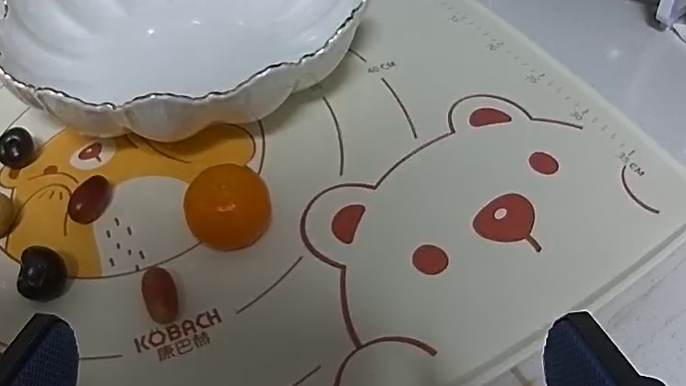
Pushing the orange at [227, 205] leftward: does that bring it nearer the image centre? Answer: No.
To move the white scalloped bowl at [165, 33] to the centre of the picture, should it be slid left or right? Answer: Right.
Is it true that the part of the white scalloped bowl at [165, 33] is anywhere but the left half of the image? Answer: No.
